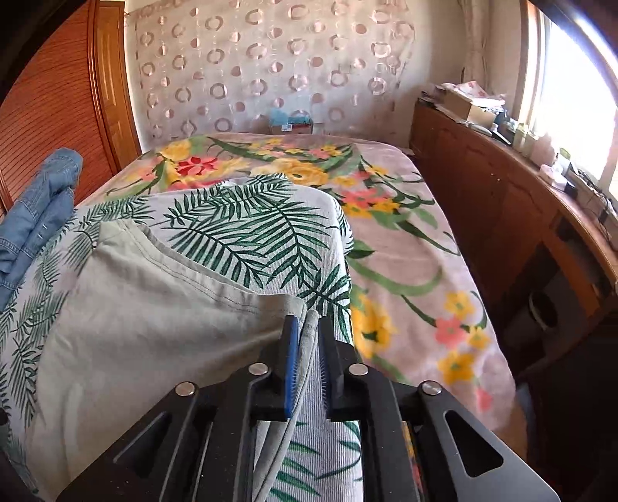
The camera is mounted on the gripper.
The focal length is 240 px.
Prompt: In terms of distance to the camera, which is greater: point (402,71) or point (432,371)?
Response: Point (402,71), it's more distant.

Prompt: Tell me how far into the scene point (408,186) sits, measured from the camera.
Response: It's about 83.6 centimetres away.

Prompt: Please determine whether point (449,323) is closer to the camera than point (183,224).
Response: No

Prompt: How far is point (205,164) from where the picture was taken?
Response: About 94.1 centimetres.

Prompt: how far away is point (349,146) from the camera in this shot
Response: 108.9 centimetres or so.

